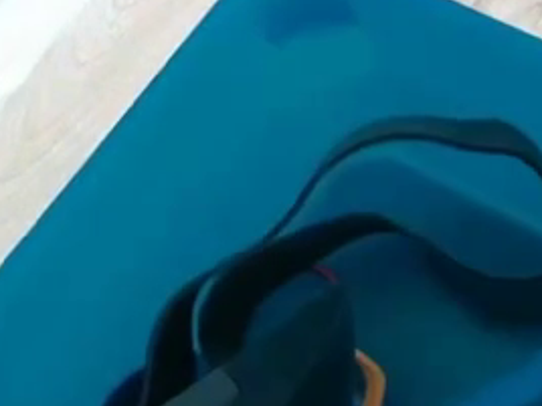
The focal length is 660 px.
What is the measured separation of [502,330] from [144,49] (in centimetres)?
14.0

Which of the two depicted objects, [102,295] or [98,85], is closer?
[102,295]

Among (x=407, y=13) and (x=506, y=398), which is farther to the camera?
(x=407, y=13)

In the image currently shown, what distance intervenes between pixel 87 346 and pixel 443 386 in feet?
0.295

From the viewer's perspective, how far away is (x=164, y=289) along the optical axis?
7.04 inches

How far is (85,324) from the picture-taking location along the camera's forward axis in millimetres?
180

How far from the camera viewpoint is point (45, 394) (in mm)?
175

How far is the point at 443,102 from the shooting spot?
0.569 feet

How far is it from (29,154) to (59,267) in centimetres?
4.4

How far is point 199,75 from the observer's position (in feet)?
0.664

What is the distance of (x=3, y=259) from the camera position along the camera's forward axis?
0.666 ft

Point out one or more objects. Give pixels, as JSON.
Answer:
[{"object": "black rubber band", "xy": [452, 200]}]

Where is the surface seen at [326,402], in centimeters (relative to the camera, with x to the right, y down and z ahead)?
(0.7, 2.5, 8.3)

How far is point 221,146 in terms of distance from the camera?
7.52 inches

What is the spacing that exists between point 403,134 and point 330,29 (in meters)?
0.043

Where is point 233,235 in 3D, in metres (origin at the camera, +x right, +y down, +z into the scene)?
(-0.009, 0.009, 0.180)

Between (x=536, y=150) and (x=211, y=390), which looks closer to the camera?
(x=211, y=390)

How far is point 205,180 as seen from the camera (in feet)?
0.618
